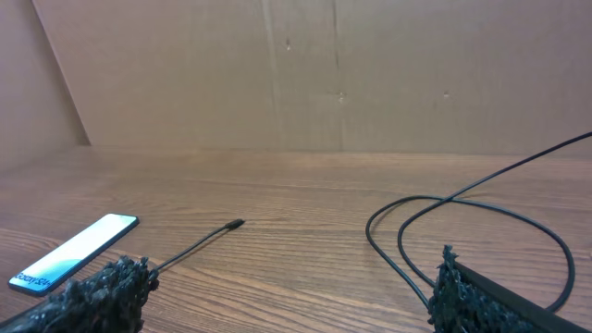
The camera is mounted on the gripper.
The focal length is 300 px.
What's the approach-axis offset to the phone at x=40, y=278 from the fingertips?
8.4 inches
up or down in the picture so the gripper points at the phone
down
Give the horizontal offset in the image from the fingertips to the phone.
left: 12.9 inches
